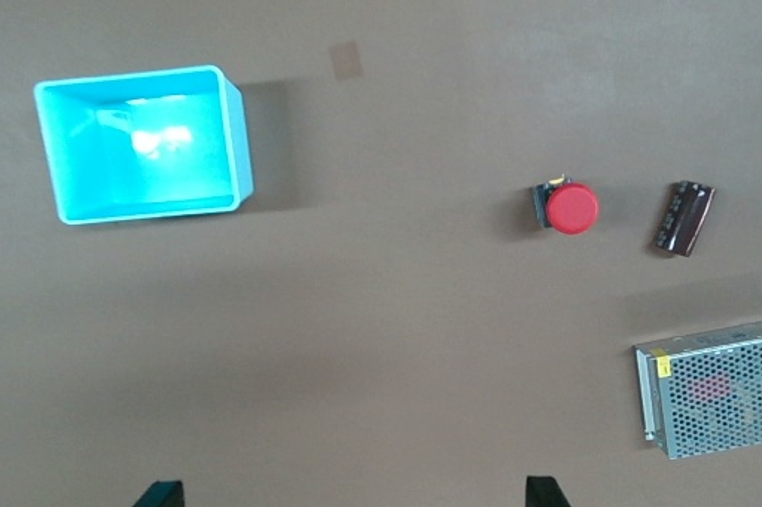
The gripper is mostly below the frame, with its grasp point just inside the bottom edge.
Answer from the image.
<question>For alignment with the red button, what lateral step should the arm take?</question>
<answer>144 millimetres right.</answer>
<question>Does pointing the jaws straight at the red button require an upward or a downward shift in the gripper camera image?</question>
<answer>Up.</answer>
